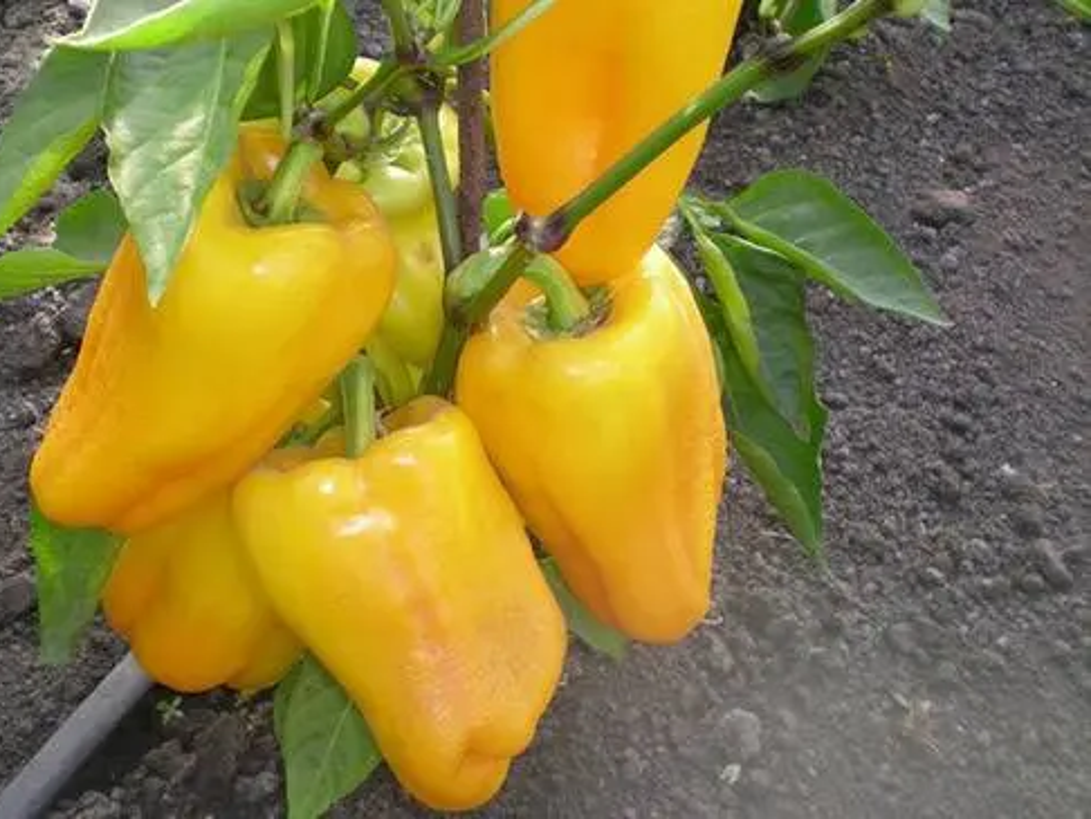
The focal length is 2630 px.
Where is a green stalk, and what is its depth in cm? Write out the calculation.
Pixel: (441, 180)
Endpoints: (425, 93), (454, 265)
Span in pixels = √((454 − 425)² + (265 − 93)²) = 174 px
Real span ≈ 4.9 cm
Distance = focal length × real span ÷ span in pixels = 2630 × 4.9 ÷ 174 = 74.1 cm
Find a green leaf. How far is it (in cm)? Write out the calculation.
Pixel: (173, 137)
Endpoints: (149, 299), (203, 43)
Span in pixels = √((203 − 149)² + (299 − 43)²) = 262 px
Real span ≈ 5.9 cm
Distance = focal length × real span ÷ span in pixels = 2630 × 5.9 ÷ 262 = 59.2 cm
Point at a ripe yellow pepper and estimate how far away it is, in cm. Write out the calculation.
Pixel: (214, 351)
Endpoints: (57, 521), (358, 189)
Span in pixels = √((358 − 57)² + (521 − 189)²) = 448 px
Real span ≈ 11.8 cm
Distance = focal length × real span ÷ span in pixels = 2630 × 11.8 ÷ 448 = 69.3 cm
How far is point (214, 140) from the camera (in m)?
0.595
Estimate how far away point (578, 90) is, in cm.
70.2
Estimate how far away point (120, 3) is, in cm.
59.3
